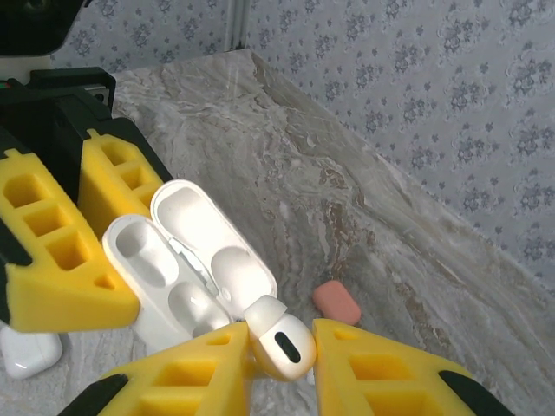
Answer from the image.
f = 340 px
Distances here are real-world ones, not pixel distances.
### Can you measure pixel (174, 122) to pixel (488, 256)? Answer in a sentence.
In the real scene, pixel (174, 122) and pixel (488, 256) are separated by 56.6 cm, point to point.

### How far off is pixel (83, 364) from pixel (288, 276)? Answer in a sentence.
The real-world distance between pixel (288, 276) and pixel (83, 364) is approximately 24.2 cm.

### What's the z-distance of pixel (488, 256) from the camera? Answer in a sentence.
In this image, the depth of pixel (488, 256) is roughly 53.4 cm.

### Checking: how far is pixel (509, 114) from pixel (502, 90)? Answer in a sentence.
The vector from pixel (509, 114) to pixel (502, 90) has a length of 3.6 cm.

